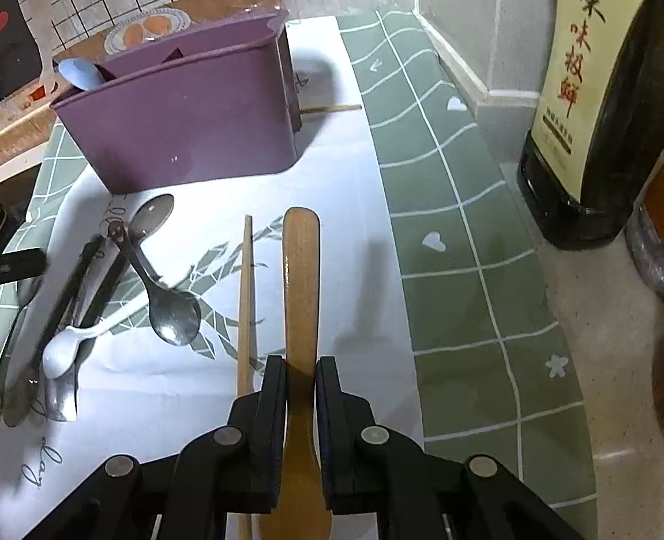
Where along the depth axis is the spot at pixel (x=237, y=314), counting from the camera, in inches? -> 7.9 in
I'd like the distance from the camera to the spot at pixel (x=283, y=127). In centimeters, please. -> 23.2 cm
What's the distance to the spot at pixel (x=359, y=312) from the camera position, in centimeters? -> 19.3 cm
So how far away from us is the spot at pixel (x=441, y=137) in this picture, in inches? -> 9.2 in
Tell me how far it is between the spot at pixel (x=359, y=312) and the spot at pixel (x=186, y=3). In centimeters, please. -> 37.6 cm
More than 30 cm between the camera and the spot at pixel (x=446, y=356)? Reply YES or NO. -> NO
